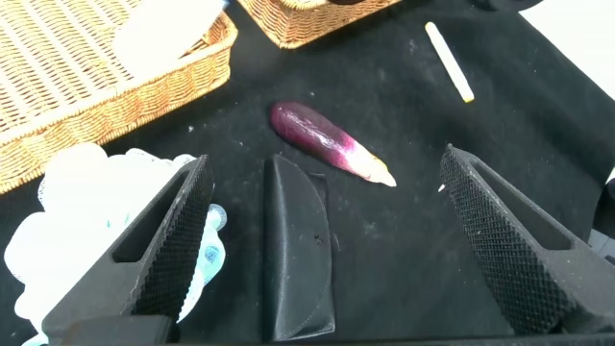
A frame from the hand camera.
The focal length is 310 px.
How much distance separates the camera from the spot at pixel [21, 52] in cm?
=> About 31.6 centimetres
Which one is farther, camera-wise: the spot at pixel [558, 285] or the spot at pixel [558, 173]?
=> The spot at pixel [558, 173]
Does the gap between the lens and the spot at pixel [375, 206] exceed 70 centimetres? (yes/no)
=> No
The spot at pixel [363, 120]: how much farther than the spot at pixel [239, 277] in cm?
=> About 12.1 centimetres
Camera-to-spot at pixel [77, 269] range in cm?
=> About 20.1 centimetres
How far is the spot at pixel [363, 120] from the spot at pixel [77, 269] in cm?
=> About 34.0 centimetres
